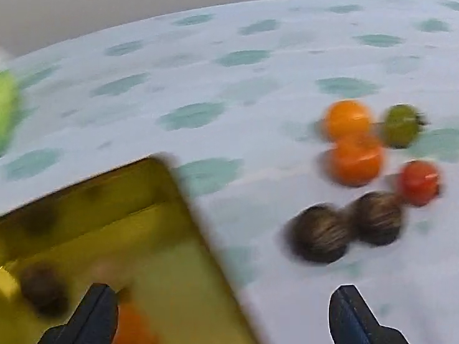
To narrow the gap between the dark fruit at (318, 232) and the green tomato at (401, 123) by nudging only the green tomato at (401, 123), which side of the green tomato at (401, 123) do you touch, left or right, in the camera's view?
Right.
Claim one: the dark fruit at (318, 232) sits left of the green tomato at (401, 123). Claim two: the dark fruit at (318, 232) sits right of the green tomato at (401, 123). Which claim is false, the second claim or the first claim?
The second claim.
